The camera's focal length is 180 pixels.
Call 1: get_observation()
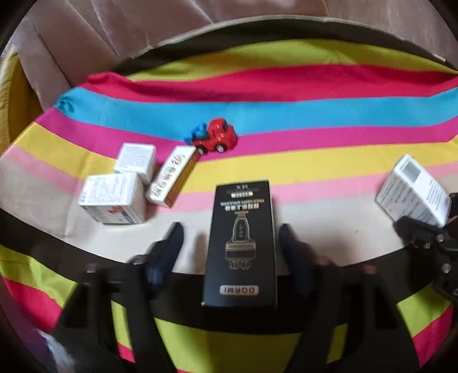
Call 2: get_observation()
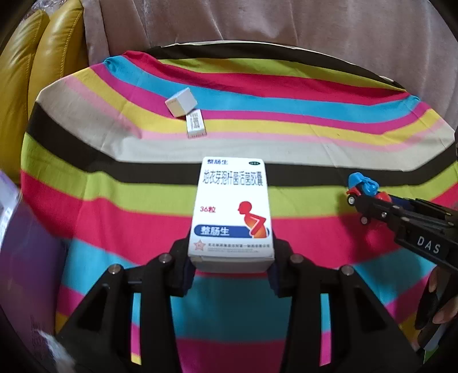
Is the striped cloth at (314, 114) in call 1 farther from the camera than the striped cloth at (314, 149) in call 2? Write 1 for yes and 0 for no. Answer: 0
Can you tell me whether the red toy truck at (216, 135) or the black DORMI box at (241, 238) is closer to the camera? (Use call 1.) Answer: The black DORMI box.
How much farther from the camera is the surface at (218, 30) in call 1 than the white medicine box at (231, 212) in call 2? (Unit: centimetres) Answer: 7.2 cm.
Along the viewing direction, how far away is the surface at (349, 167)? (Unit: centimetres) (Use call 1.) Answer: 14.3 cm.
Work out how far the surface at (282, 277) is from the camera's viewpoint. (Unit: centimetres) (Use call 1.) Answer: 10.2 cm.
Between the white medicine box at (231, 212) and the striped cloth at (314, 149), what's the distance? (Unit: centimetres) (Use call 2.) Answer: 22.6 cm.
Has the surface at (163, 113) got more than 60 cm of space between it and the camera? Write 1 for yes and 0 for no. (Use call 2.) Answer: 0
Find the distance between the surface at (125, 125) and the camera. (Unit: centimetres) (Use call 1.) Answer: 19.6 cm.
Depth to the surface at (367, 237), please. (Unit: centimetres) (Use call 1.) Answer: 10.1 cm.
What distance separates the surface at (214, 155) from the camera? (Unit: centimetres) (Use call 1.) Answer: 19.6 cm.
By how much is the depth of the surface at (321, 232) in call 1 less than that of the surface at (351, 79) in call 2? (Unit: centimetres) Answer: 20.6 cm.
